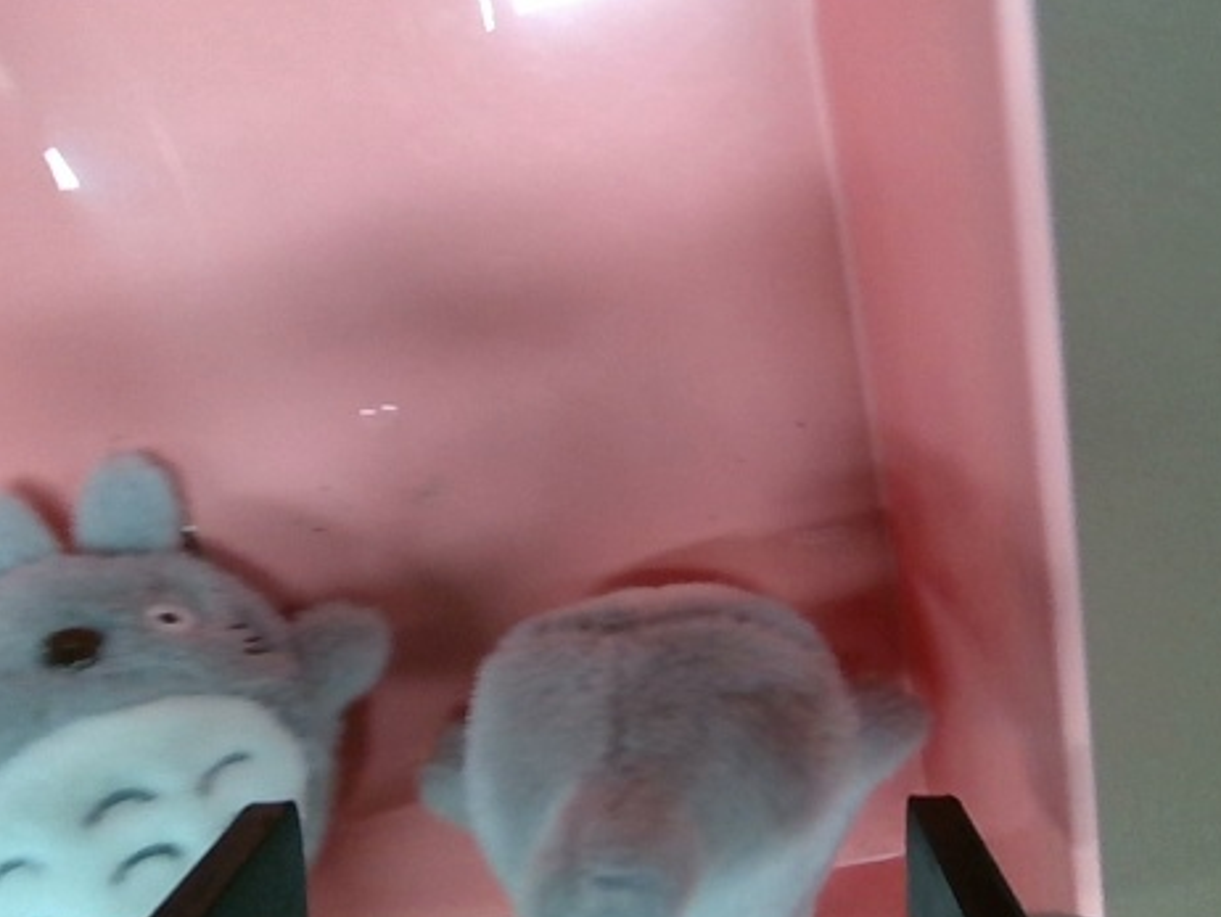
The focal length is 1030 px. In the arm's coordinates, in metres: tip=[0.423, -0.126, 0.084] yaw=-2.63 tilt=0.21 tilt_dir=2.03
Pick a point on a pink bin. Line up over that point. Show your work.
Pink bin: at (535, 196)
Spot straight below the gripper: (615, 694)
Error right in the image ≈ -0.019 m
Error up in the image ≈ 0.090 m
Image right, in the arm's axes = (cos(yaw), sin(yaw)) = (cos(-2.63), sin(-2.63)) = (-0.872, -0.490)
Image up, in the arm's axes = (-sin(yaw), cos(yaw)) = (0.490, -0.872)
Move = error right · image right + error up · image up = -0.019 · (-0.872, -0.490) + 0.090 · (0.490, -0.872) = (0.061, -0.069) m
Goal = tip + move = (0.423, -0.126) + (0.061, -0.069) = (0.484, -0.195) m
Distance to move = √(0.061² + (-0.069)²) = 0.092 m
Lined up before moving (within 0.02 m)? 0.092 ≥ 0.02, so no
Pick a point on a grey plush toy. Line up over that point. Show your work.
Grey plush toy: at (93, 704)
Spot straight below the gripper: (615, 694)
Error right in the image ≈ -0.099 m
Error up in the image ≈ 0.002 m
Image right, in the arm's axes = (cos(yaw), sin(yaw)) = (cos(-2.63), sin(-2.63)) = (-0.872, -0.490)
Image up, in the arm's axes = (-sin(yaw), cos(yaw)) = (0.490, -0.872)
Move = error right · image right + error up · image up = -0.099 · (-0.872, -0.490) + 0.002 · (0.490, -0.872) = (0.087, 0.047) m
Goal = tip + move = (0.423, -0.126) + (0.087, 0.047) = (0.510, -0.079) m
Distance to move = √(0.087² + 0.047²) = 0.099 m
Lined up before moving (within 0.02 m)? 0.099 ≥ 0.02, so no
